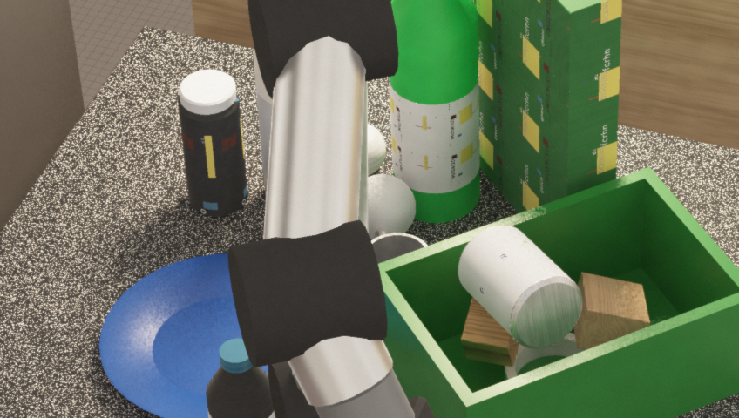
If I'm looking through this camera, how far away is the point at column 436, row 382?
A) 1.04 m B) 1.56 m C) 2.35 m D) 0.69 m
C) 2.35 m
What's the spatial distance between the can at column 519, row 286 and the block at column 487, row 338?
A) 0.10 m B) 0.04 m C) 0.07 m D) 0.15 m
A) 0.10 m
Checking: how far is the block at column 487, row 338 from my camera right now?
A) 1.15 m B) 2.42 m
B) 2.42 m
